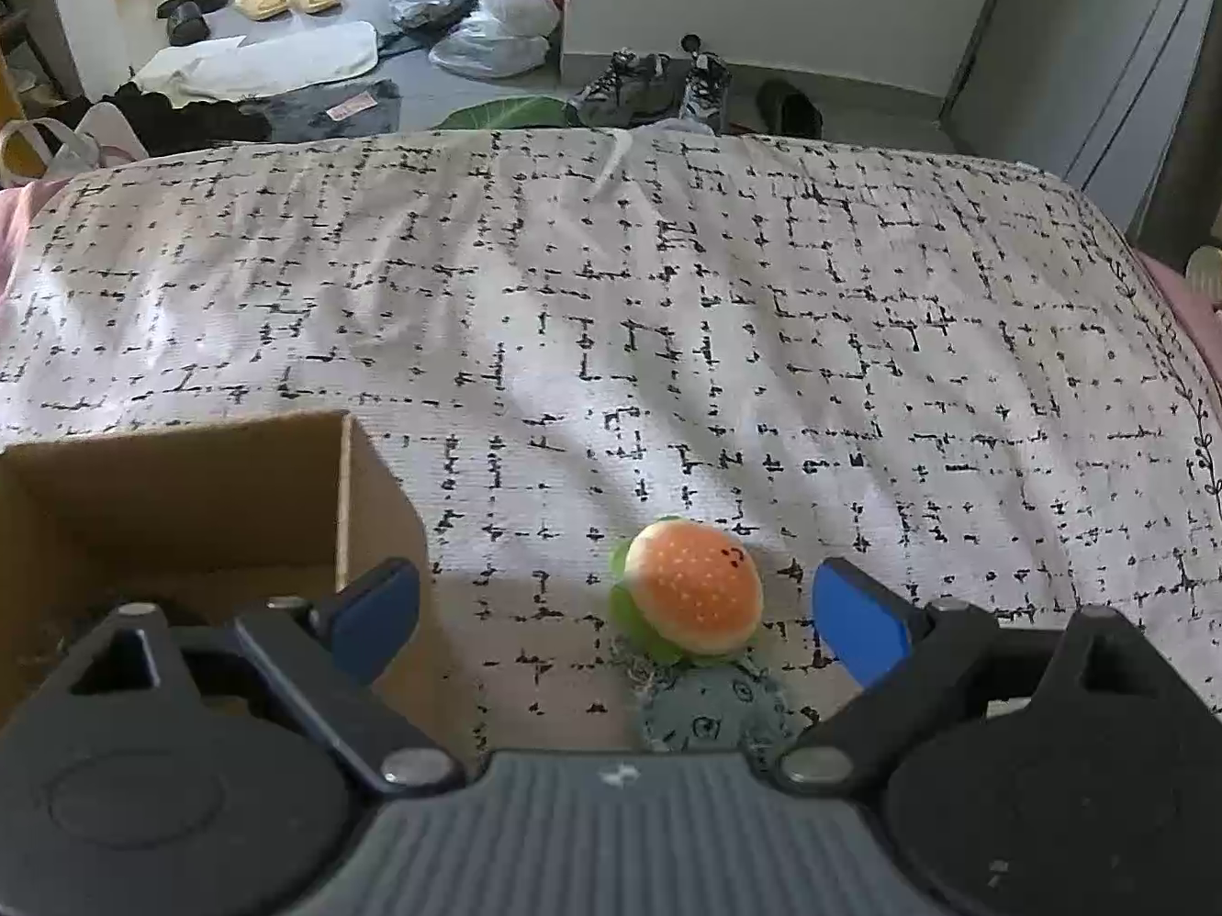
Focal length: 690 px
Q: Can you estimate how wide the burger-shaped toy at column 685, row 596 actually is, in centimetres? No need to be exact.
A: 6 centimetres.
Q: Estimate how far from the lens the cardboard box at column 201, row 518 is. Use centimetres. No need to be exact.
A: 21 centimetres.
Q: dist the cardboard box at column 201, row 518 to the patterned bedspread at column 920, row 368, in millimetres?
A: 355 millimetres.
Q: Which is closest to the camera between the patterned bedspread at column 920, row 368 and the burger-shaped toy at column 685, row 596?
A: The burger-shaped toy.
